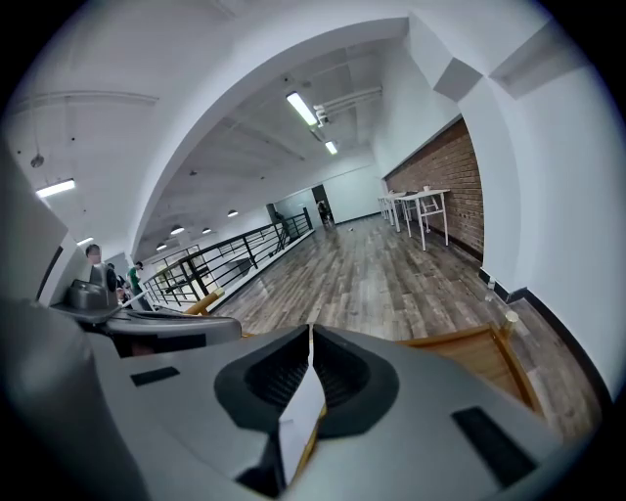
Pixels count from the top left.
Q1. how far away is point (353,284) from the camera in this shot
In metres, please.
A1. Roughly 1.70 meters.

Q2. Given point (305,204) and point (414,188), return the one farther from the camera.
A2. Point (305,204).

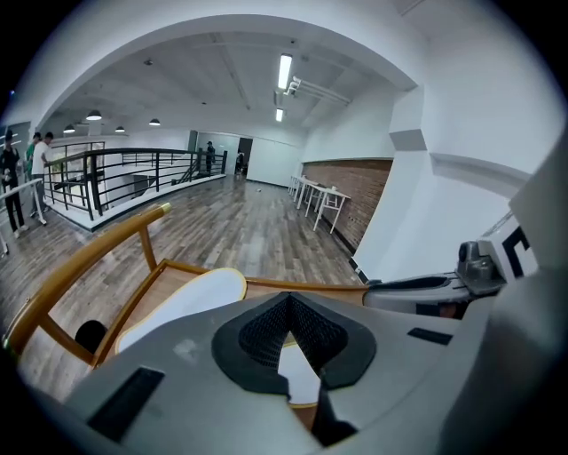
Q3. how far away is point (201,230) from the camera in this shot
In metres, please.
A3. Roughly 1.60 meters.

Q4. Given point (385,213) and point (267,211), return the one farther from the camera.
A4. Point (267,211).

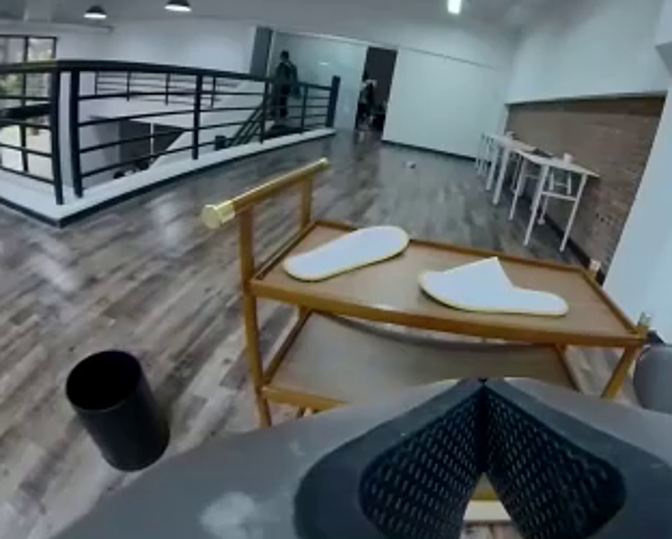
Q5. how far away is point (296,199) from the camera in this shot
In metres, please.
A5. Roughly 3.03 meters.

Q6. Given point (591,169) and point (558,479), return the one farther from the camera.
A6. Point (591,169).

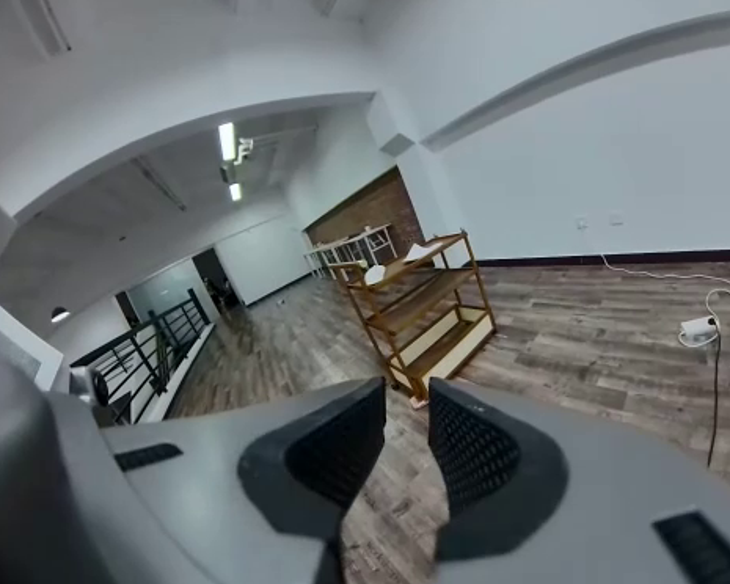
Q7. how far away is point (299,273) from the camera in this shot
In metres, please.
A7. Roughly 6.79 meters.

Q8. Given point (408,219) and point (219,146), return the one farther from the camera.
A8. Point (219,146).

